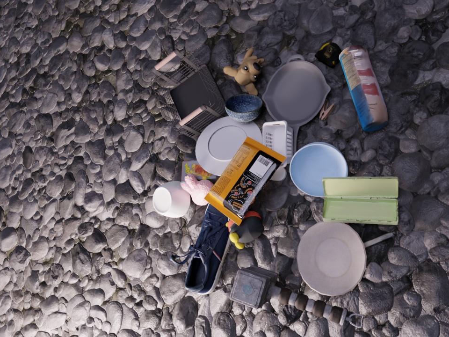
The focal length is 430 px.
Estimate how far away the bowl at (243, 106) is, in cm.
128.5
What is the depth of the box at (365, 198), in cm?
108.2
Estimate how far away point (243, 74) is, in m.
1.253
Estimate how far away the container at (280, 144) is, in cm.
121.0
